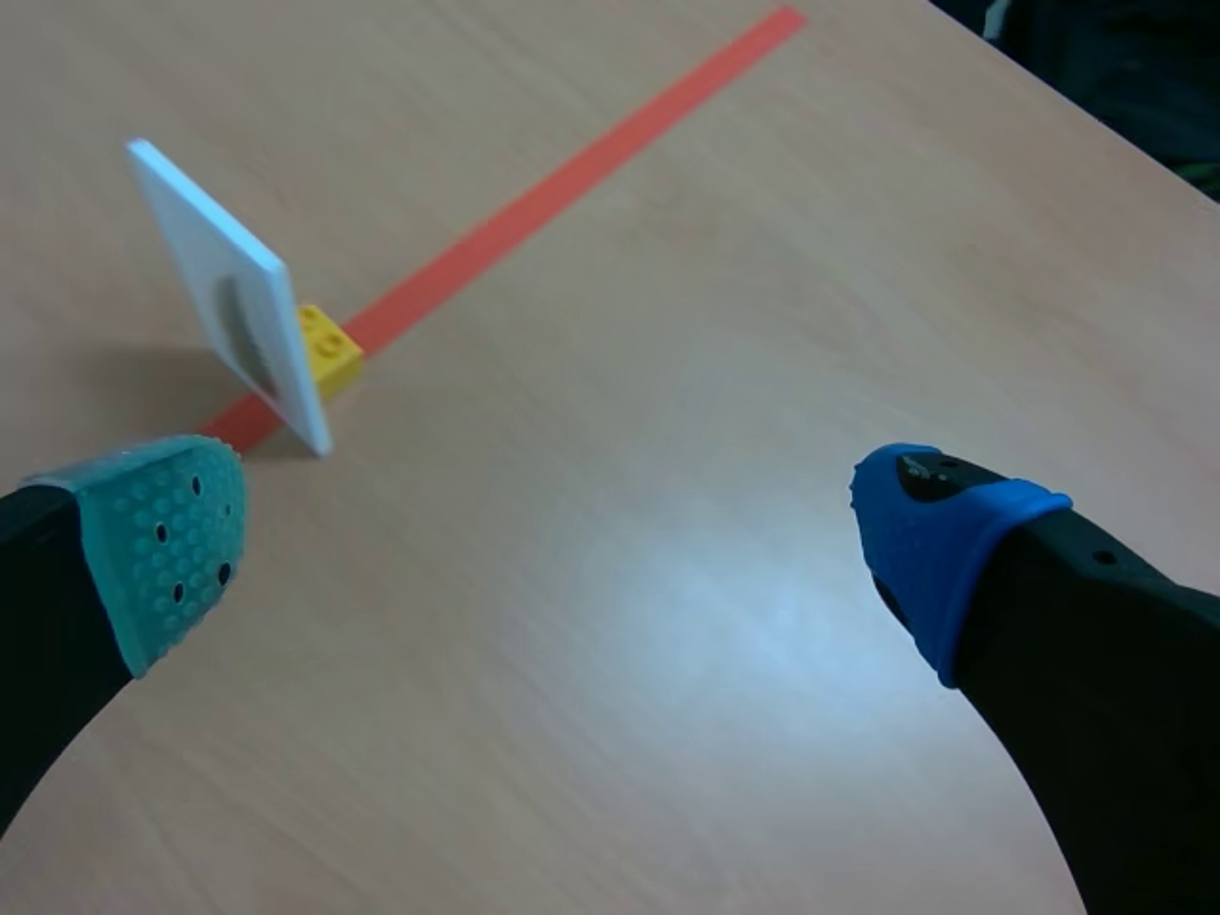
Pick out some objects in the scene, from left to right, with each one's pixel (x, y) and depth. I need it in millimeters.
red tape strip: [250, 420]; 300 mm
yellow toy brick: [334, 361]; 303 mm

